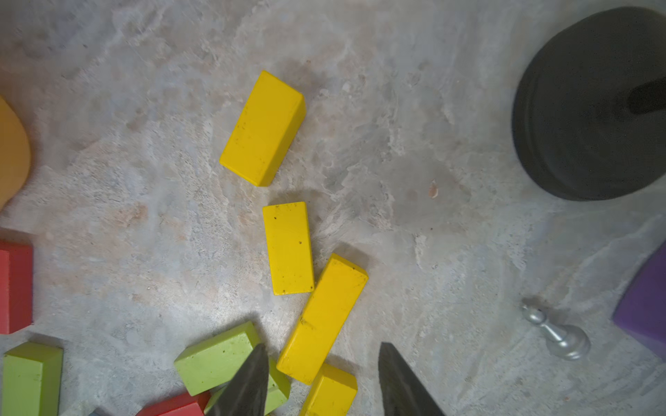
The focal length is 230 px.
Prompt: How far are the tips of the gripper jaws from the small silver pawn at (556, 334)?
Options: 0.191 metres | 0.054 metres | 0.102 metres
Response: 0.191 metres

